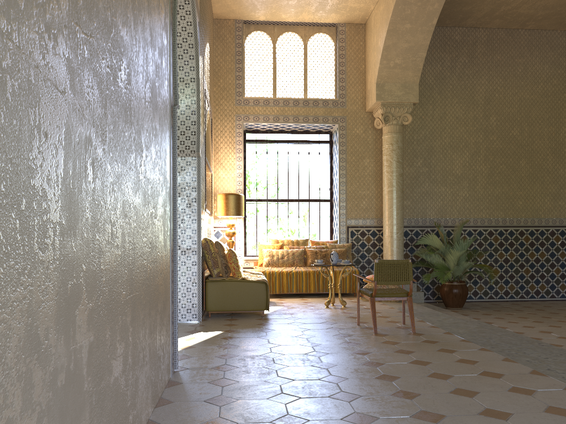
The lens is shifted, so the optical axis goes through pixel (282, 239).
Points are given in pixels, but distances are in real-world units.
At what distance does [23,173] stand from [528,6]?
1537cm

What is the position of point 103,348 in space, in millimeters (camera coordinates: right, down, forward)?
(-1029, 626, 2799)

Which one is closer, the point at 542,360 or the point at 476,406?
the point at 476,406

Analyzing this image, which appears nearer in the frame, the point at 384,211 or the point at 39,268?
the point at 39,268

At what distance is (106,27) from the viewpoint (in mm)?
2897

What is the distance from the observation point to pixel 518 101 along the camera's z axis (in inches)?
590

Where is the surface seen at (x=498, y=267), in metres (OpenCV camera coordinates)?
(6.57, 0.86, 14.90)

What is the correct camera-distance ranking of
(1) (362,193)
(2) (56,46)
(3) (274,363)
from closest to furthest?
(2) (56,46) → (3) (274,363) → (1) (362,193)

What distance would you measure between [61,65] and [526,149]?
15.5m

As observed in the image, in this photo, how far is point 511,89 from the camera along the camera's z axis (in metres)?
15.0

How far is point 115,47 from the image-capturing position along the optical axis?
10.2ft

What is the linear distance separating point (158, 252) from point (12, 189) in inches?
118

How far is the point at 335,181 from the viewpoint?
15.0 meters

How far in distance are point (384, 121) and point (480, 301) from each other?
6.16 meters

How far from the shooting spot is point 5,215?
165cm

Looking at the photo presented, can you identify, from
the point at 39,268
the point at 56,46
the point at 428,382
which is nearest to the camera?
the point at 39,268

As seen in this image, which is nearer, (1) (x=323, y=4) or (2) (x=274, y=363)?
(2) (x=274, y=363)

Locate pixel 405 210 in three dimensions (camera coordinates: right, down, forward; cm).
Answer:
(367, -86, 1466)

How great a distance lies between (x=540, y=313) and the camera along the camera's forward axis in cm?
1256

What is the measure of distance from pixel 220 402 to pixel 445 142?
12.4 meters

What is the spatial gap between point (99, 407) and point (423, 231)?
13.1 m

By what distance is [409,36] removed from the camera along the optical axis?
41.3 ft

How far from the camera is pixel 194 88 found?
912 centimetres
